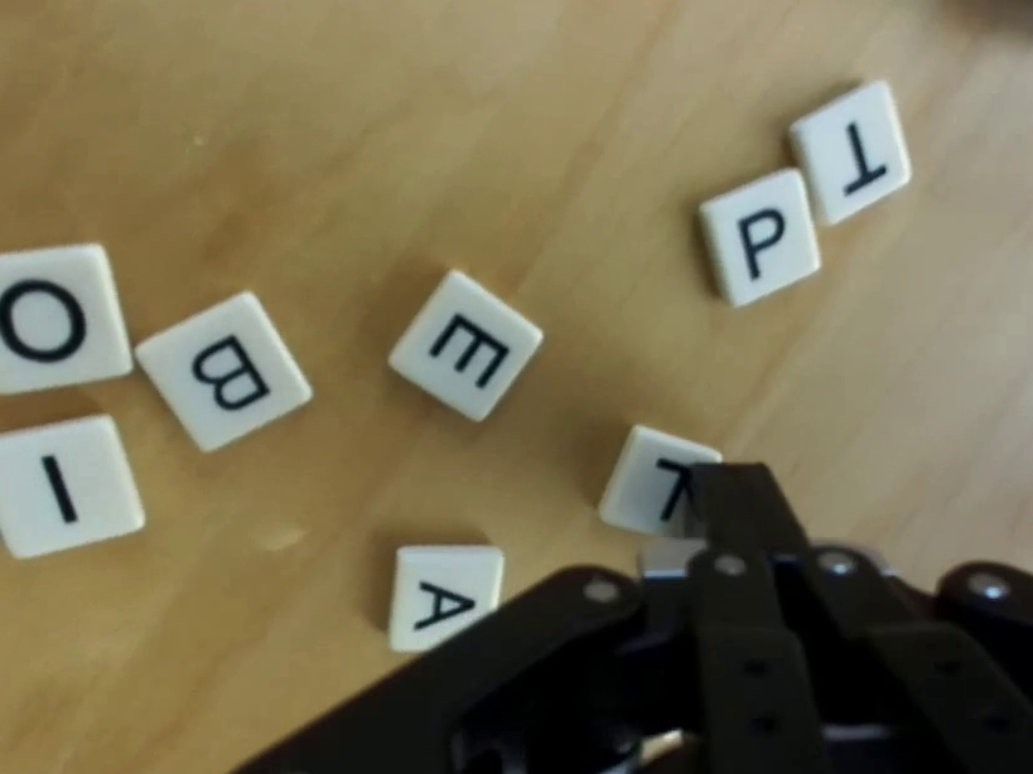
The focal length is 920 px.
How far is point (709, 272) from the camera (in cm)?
16.2
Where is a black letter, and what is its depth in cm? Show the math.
Pixel: (22, 288)
Edge pixels: (40, 280), (40, 361)
Size in the image = 361 - 280 = 81 px
Real size ≈ 1.1 cm
Depth = focal length · real size / size in the image = 920 · 1.1 / 81 = 12.5 cm
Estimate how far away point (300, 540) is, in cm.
15.3
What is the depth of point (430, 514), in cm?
16.0
